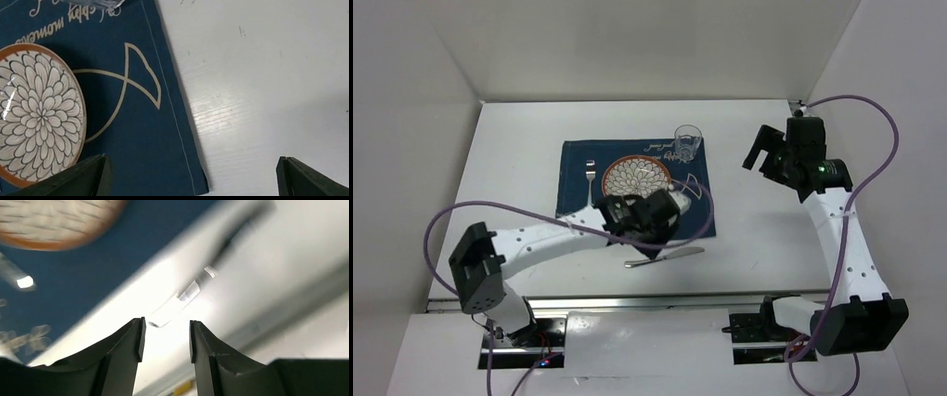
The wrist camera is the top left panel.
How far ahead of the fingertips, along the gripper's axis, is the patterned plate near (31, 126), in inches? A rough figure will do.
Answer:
About 8 in along the axis.
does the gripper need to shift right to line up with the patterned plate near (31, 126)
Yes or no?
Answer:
no
